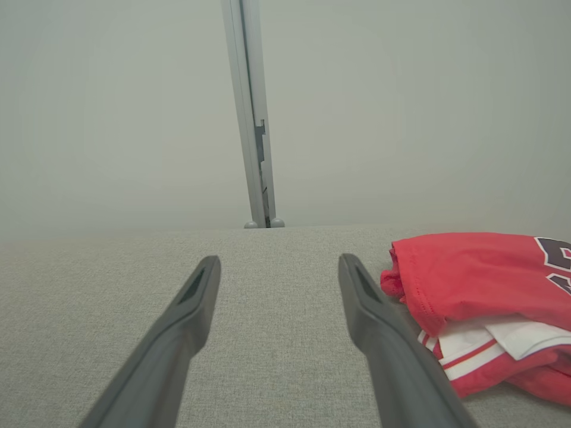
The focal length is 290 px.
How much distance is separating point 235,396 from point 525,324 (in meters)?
0.230

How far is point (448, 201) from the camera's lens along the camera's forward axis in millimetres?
784

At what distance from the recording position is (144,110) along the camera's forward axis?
2.347ft

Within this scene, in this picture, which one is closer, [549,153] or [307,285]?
[307,285]

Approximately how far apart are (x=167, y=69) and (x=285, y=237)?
19.87 inches

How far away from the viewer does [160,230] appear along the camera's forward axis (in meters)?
0.838

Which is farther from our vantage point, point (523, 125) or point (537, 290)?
point (523, 125)

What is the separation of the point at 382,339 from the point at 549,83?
870 mm

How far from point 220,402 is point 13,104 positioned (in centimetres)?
90.3

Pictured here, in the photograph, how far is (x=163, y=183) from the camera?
30.96 inches

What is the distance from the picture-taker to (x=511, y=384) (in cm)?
22.8

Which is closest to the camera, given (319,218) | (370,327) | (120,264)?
(370,327)

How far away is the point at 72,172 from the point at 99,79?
0.259 metres

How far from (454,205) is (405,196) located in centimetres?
13.1

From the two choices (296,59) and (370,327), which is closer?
(370,327)

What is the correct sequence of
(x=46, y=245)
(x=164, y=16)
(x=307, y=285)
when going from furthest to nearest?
1. (x=164, y=16)
2. (x=46, y=245)
3. (x=307, y=285)

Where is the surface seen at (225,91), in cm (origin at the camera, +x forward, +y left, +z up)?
(69.9, 14.1, 28.5)

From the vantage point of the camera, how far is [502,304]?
0.220 meters

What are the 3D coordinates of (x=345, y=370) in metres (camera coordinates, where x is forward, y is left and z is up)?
(0.242, -0.051, -0.134)

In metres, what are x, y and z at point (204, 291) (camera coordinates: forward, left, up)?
(0.086, 0.025, -0.023)

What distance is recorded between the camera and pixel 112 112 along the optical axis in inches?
28.27

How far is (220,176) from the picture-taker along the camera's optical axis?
0.778 meters

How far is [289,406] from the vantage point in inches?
8.48
